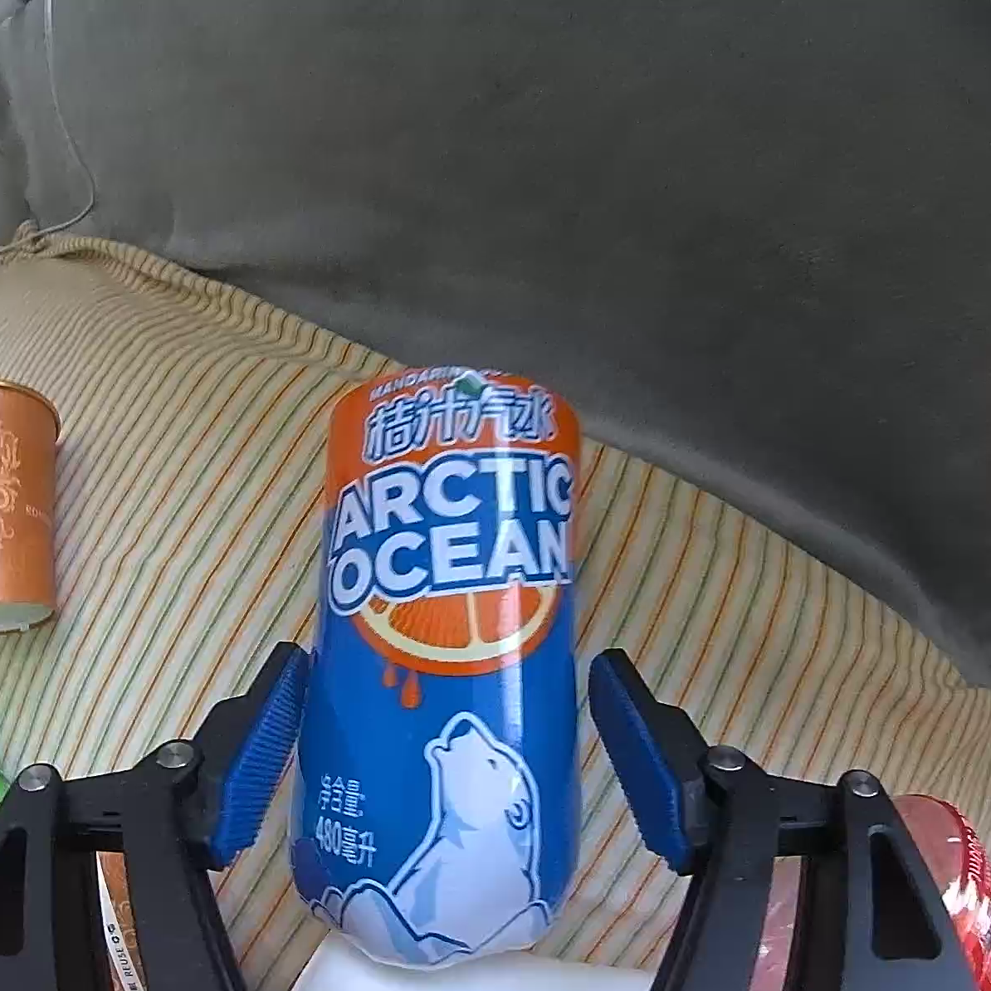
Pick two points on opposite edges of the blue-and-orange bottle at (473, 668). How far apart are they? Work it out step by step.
Actual size ≈ 5.1 cm
Opposite edges: (313, 663), (574, 672)
Apparent size = √((574 − 313)² + (672 − 663)²) = 261 px
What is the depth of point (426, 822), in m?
0.074
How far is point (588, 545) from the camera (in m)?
0.149
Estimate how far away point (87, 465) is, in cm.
17.2
